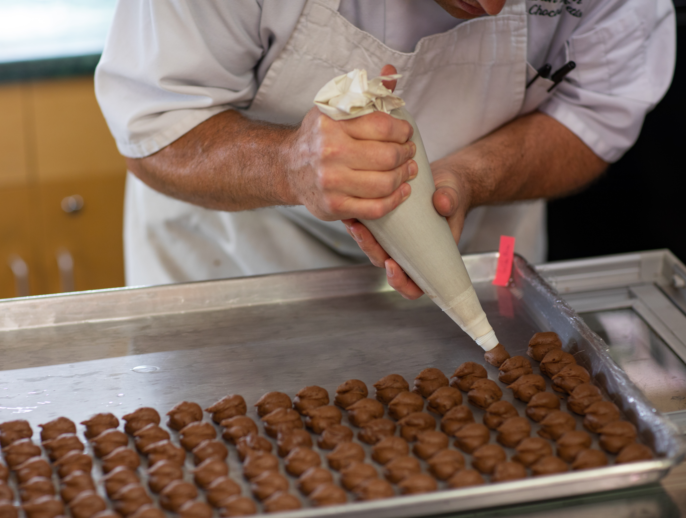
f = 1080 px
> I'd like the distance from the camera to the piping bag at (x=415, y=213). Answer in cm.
89.8
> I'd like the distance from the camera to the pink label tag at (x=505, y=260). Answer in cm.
107.0
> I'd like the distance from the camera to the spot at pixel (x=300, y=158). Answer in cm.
91.2
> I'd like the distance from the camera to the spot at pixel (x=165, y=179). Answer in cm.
107.7
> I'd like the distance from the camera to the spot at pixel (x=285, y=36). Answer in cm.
102.4
